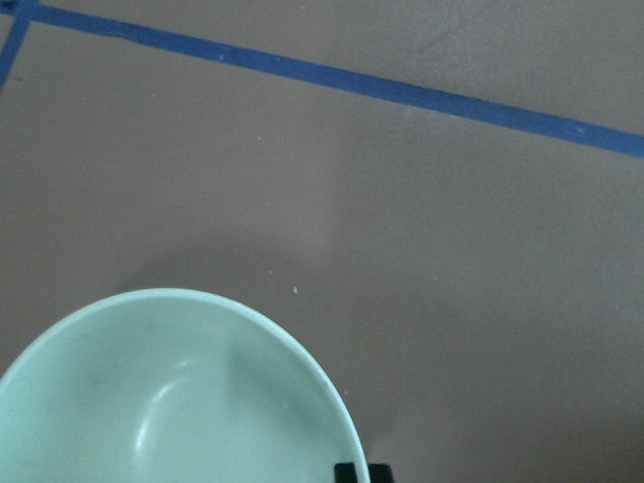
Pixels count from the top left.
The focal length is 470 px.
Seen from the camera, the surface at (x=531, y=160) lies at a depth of 21.2 centimeters.
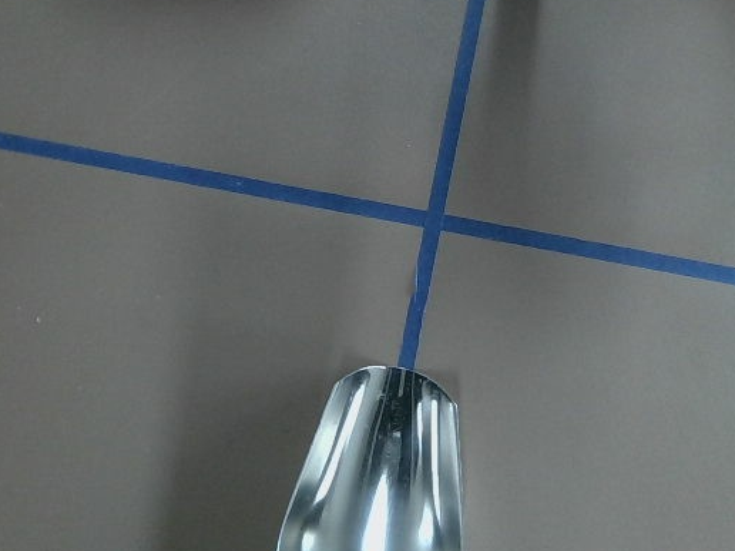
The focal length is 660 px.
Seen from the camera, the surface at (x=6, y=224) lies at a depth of 40.6 centimeters.
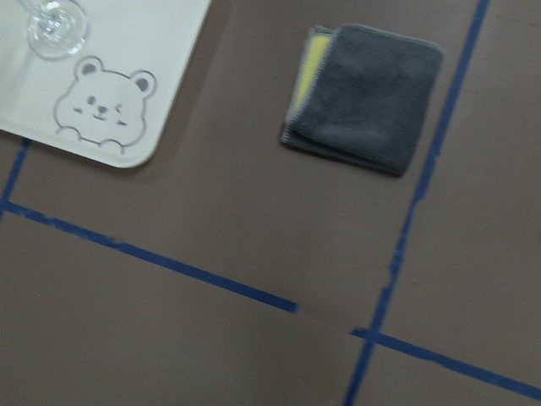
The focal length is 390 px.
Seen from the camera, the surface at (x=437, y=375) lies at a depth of 34.4 centimeters.
